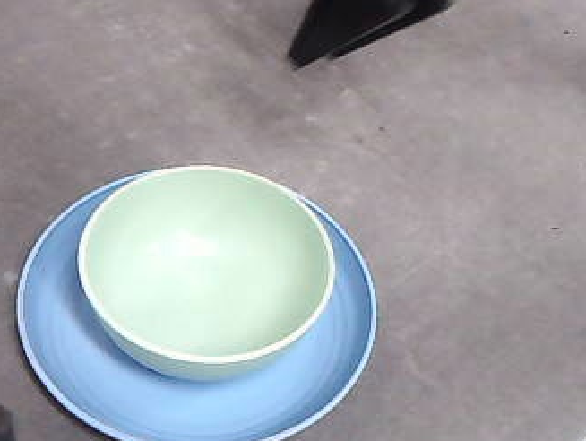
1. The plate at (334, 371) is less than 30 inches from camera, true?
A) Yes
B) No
A)
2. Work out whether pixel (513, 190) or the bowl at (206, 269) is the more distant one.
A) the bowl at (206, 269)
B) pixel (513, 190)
B)
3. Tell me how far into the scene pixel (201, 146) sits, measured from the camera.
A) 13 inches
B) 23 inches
B)
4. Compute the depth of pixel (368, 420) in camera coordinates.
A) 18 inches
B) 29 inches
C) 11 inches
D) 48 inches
A)
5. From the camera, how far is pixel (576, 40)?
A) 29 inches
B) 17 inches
A)
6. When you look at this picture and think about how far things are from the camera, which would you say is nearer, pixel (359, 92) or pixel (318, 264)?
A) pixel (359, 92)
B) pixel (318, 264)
B)
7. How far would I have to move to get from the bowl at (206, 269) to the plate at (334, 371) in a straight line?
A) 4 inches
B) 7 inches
A)
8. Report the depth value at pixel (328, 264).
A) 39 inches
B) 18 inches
B)
